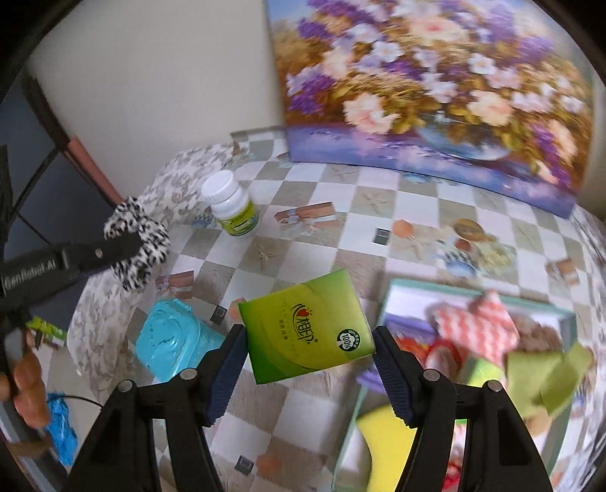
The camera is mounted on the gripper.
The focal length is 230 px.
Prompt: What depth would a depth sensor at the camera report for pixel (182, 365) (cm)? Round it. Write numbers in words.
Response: Eighteen centimetres.

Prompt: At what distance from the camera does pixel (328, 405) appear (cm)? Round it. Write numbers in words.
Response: Twenty-one centimetres.

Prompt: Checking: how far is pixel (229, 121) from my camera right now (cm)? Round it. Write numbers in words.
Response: Fifty centimetres.

